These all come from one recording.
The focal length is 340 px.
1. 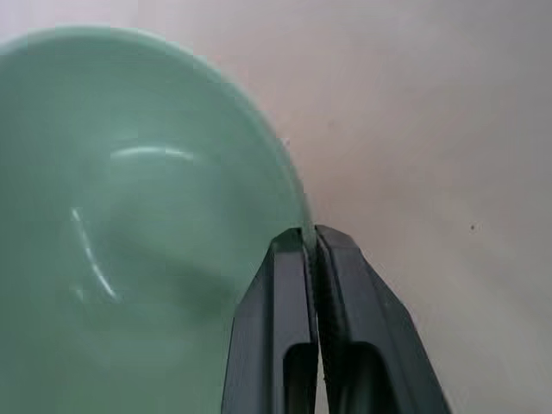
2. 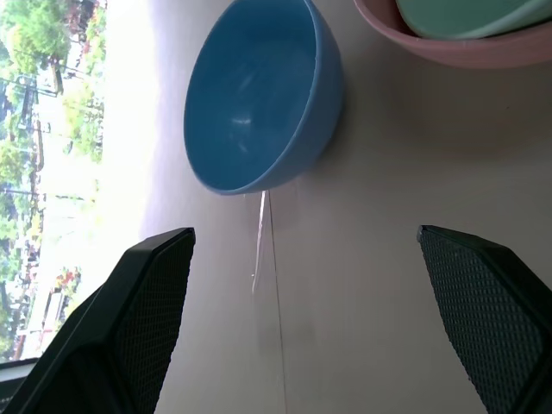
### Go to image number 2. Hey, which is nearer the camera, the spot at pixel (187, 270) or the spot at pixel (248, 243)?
Comparing the spot at pixel (187, 270) with the spot at pixel (248, 243), the nearer to the camera is the spot at pixel (187, 270).

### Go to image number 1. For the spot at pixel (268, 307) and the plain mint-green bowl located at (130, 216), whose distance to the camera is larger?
Given the spot at pixel (268, 307) and the plain mint-green bowl located at (130, 216), the farther one from the lens is the plain mint-green bowl located at (130, 216).

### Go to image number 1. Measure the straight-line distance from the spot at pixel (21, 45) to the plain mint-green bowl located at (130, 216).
Measured in 3D, the distance from the spot at pixel (21, 45) to the plain mint-green bowl located at (130, 216) is 0.06m.

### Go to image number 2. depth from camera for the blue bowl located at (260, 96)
The blue bowl located at (260, 96) sits 0.26m from the camera.

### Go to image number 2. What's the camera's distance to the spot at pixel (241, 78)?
The estimated depth of the spot at pixel (241, 78) from the camera is 0.25m.

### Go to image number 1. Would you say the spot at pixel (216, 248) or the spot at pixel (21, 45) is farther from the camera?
Of the spot at pixel (216, 248) and the spot at pixel (21, 45), the one sitting further away is the spot at pixel (216, 248).

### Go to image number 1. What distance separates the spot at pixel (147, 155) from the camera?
The camera is separated from the spot at pixel (147, 155) by 0.13m.

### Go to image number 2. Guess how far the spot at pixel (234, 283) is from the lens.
Seen from the camera, the spot at pixel (234, 283) lies at a depth of 0.29m.

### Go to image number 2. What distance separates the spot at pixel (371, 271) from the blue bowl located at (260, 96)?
The 3D distance between the spot at pixel (371, 271) and the blue bowl located at (260, 96) comes to 0.15m.

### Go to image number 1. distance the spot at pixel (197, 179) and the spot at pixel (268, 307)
The actual distance between the spot at pixel (197, 179) and the spot at pixel (268, 307) is close to 0.07m.

